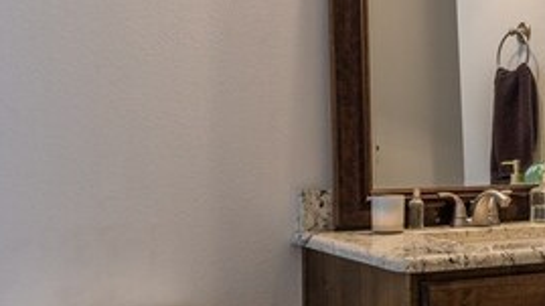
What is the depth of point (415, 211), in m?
2.359
